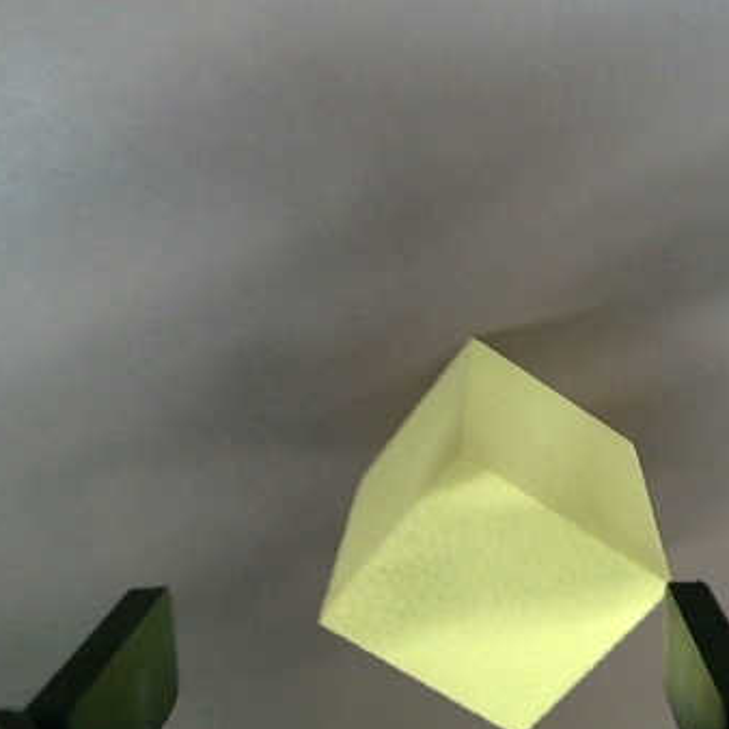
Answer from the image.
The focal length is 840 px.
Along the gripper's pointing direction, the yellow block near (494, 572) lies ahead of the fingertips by 2.6cm.
